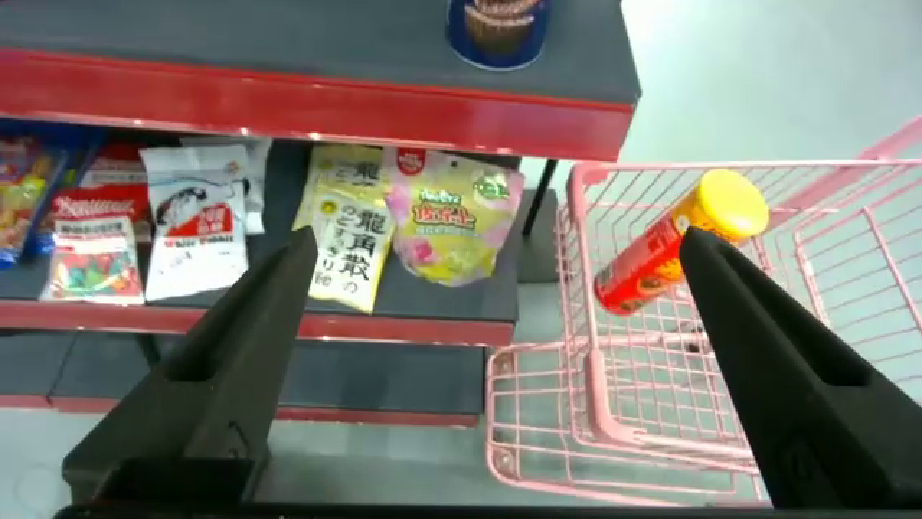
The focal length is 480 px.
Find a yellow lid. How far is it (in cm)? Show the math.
Location: (731, 201)
Edges: (709, 172), (756, 233)
Apparent span = √((756 - 709)² + (233 - 172)²) = 77 px
Actual span ≈ 6.6 cm
Distance from the camera = focal length · actual span / apparent span = 480 · 6.6 / 77 = 41.1 cm
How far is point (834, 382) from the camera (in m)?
0.08
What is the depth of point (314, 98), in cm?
28.8
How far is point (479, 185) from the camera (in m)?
0.55
